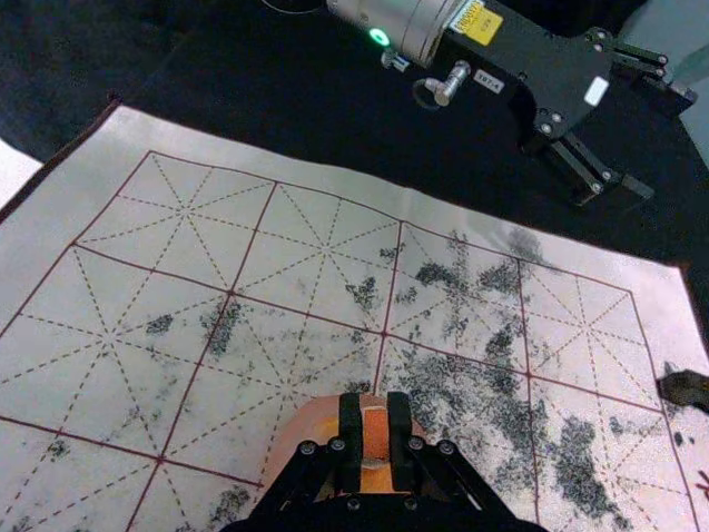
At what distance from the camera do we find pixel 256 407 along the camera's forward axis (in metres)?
0.233

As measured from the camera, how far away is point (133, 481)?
0.661 feet

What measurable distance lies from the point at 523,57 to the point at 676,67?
51.8cm

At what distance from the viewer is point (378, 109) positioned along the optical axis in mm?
418

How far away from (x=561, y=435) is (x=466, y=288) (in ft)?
0.361

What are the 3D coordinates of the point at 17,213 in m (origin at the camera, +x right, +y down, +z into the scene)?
(-0.208, -0.033, 0.267)

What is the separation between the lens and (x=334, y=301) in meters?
0.283

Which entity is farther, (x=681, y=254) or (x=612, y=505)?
(x=681, y=254)

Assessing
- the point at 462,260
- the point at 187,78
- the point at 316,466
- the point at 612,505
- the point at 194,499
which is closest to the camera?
the point at 316,466

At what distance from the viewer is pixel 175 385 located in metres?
0.231

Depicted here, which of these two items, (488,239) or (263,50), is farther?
(263,50)

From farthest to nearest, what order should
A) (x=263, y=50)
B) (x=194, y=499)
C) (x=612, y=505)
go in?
(x=263, y=50) → (x=612, y=505) → (x=194, y=499)

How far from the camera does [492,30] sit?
25.2 centimetres

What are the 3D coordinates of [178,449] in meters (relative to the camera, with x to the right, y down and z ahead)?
(-0.087, 0.090, 0.214)

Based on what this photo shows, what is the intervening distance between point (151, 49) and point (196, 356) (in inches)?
27.02

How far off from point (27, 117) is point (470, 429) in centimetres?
91.1

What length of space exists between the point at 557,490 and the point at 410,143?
0.290m

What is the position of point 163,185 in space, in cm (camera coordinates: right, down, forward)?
(-13.6, -5.7, 30.8)

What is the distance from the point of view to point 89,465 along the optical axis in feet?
0.661

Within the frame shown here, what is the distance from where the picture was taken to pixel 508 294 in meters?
0.320

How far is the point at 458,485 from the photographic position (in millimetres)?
129

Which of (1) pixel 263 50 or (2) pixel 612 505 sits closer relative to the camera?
(2) pixel 612 505

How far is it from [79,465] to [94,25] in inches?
30.38
